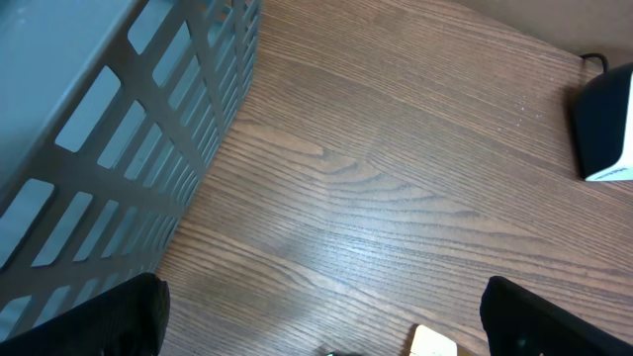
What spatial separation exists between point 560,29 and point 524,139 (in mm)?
150

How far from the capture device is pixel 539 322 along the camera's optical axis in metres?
0.07

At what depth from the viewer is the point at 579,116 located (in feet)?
1.24

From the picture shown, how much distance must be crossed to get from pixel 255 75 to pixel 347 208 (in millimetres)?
176

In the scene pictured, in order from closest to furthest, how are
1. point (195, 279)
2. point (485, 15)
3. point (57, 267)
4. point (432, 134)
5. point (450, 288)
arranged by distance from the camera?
1. point (57, 267)
2. point (195, 279)
3. point (450, 288)
4. point (432, 134)
5. point (485, 15)

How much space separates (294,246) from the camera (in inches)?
12.60

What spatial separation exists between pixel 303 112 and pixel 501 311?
29.5 cm

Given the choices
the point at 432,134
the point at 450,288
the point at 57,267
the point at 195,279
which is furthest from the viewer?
the point at 432,134

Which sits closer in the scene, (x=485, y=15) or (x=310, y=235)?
(x=310, y=235)

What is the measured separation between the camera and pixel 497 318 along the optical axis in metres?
0.09

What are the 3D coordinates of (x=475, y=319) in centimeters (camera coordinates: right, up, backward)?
(16.3, -14.6, -33.0)

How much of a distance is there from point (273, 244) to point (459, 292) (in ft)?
0.66

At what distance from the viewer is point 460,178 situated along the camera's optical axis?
0.36 m

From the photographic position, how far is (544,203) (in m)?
0.37

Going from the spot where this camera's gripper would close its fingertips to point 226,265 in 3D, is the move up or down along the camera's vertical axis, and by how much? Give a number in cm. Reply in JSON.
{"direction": "down", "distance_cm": 4.9}

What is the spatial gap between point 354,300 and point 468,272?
0.417 ft

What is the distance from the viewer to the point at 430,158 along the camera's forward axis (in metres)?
0.36

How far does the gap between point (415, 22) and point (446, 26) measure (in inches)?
1.61

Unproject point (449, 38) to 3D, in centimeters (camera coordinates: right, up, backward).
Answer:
(16.5, 17.6, -39.9)

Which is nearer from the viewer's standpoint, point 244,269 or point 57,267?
point 57,267

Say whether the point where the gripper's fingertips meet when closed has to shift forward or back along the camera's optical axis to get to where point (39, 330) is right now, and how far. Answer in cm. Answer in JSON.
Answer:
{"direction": "back", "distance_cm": 3.5}

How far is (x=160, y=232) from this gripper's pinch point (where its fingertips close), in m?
0.18

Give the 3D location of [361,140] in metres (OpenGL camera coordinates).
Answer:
(0.049, 0.042, -0.354)

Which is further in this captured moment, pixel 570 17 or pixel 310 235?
pixel 570 17

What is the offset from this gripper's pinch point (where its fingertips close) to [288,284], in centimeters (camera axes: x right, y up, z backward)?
(-2.7, -6.9, -21.7)

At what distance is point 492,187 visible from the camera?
36.4 centimetres

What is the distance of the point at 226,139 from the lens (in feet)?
1.09
